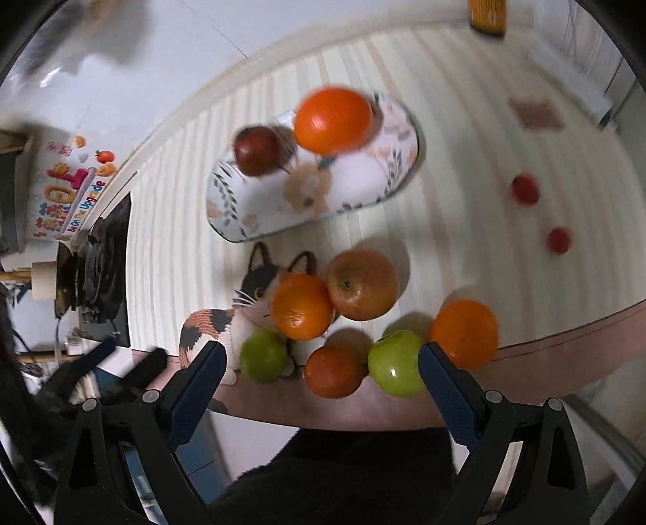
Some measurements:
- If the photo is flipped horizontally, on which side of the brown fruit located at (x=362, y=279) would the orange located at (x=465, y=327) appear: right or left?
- left
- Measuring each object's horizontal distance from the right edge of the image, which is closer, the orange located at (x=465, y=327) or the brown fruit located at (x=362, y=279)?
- the orange
